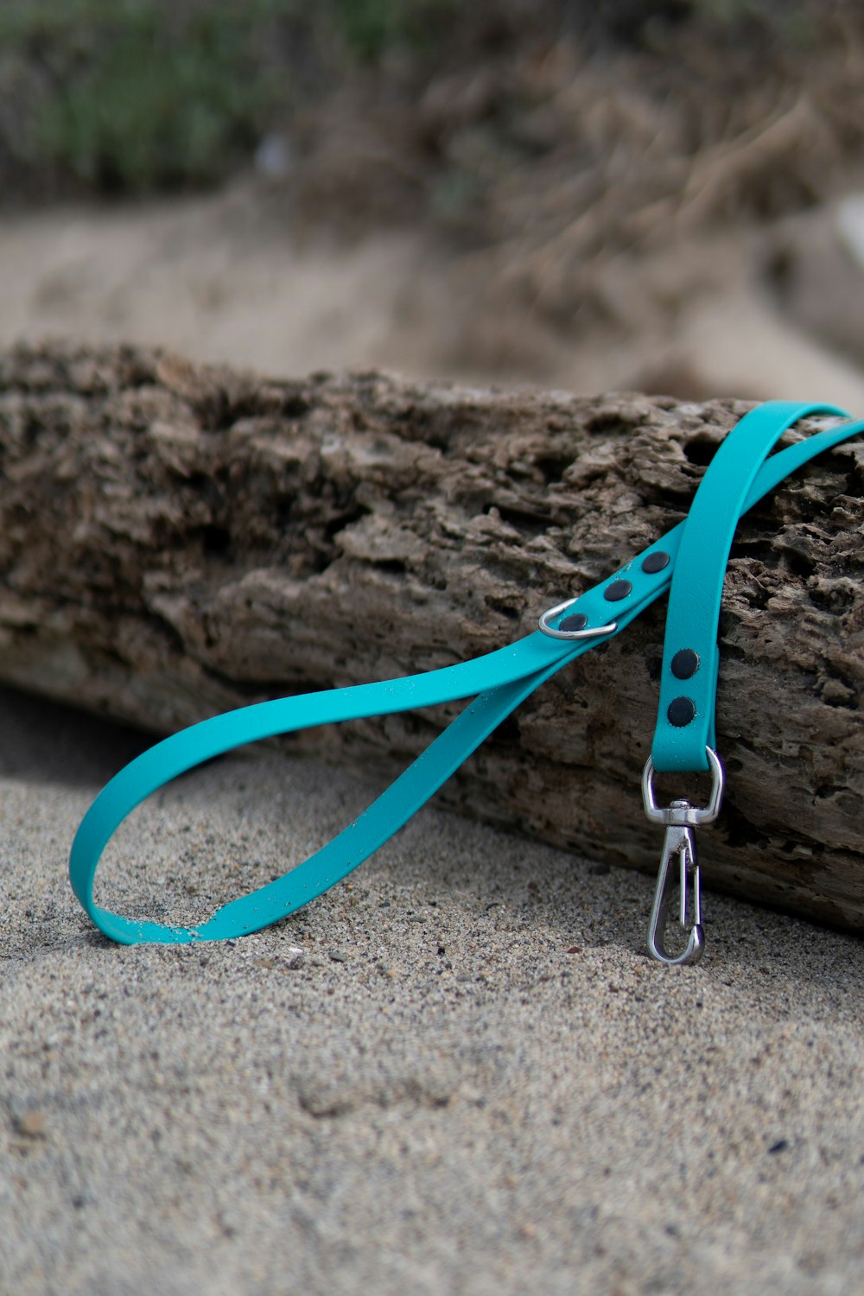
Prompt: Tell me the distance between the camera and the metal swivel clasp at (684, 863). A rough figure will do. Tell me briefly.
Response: 48cm, roughly.

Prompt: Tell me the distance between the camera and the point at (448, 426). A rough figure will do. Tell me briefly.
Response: 61cm, roughly.

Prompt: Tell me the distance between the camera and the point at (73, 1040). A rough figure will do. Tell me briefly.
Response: 44cm, roughly.

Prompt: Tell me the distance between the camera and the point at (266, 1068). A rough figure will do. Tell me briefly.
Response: 42cm, roughly.

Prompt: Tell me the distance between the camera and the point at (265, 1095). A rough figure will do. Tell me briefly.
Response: 42cm, roughly.

